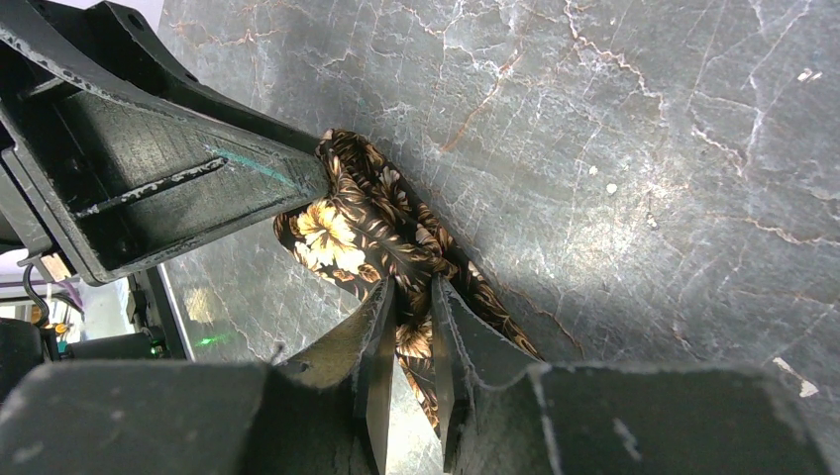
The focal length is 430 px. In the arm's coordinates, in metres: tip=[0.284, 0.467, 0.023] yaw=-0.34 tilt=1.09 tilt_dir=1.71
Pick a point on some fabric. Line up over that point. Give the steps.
Fabric: at (368, 235)
Spot straight below the gripper: (438, 284)
Gap right in the image: about -0.005 m
Gap up in the image: about 0.018 m
Image right, in the arm's axes = (cos(yaw), sin(yaw)) = (cos(-0.34), sin(-0.34)) = (0.943, -0.333)
Image up, in the arm's axes = (-sin(yaw), cos(yaw)) = (0.333, 0.943)
Move = gap right * image right + gap up * image up = -0.005 * (0.943, -0.333) + 0.018 * (0.333, 0.943) = (0.001, 0.019) m
New position = tip + move = (0.284, 0.467) + (0.001, 0.019) = (0.285, 0.486) m
Length of the move = sqrt(0.001^2 + 0.019^2) = 0.019 m
Lined up before moving (within 0.02 m)? 0.019 < 0.02, so yes
